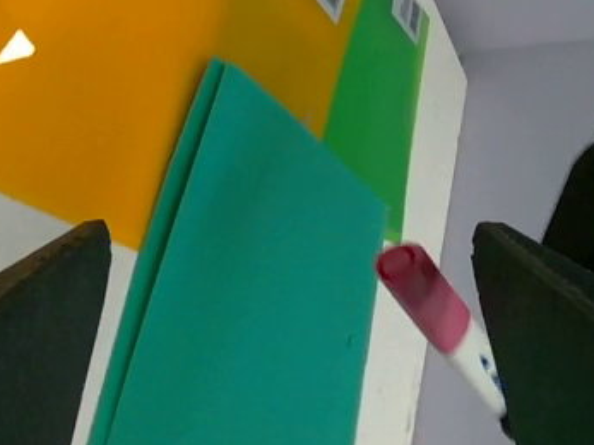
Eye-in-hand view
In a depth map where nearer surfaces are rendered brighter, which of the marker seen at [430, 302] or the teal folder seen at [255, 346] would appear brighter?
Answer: the marker
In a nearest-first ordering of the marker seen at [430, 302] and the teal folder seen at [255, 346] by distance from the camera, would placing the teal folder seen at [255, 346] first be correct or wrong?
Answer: wrong
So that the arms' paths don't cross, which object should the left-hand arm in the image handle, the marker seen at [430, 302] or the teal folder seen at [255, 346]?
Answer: the teal folder
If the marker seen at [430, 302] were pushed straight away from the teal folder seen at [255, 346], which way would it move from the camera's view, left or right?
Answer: right
